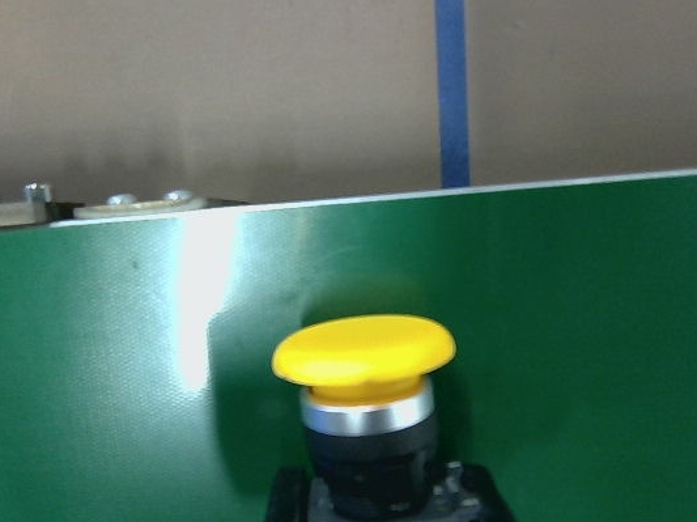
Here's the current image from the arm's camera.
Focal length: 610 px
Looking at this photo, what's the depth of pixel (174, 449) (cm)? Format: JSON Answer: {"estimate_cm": 17.0}
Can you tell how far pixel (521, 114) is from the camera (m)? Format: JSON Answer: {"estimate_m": 0.256}
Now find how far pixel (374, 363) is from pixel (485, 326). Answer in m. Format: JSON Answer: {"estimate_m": 0.044}
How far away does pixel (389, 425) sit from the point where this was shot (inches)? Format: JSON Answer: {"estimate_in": 5.5}
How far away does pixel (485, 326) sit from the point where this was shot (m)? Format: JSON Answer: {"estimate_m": 0.169}
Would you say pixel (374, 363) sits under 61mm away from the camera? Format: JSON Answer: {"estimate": false}
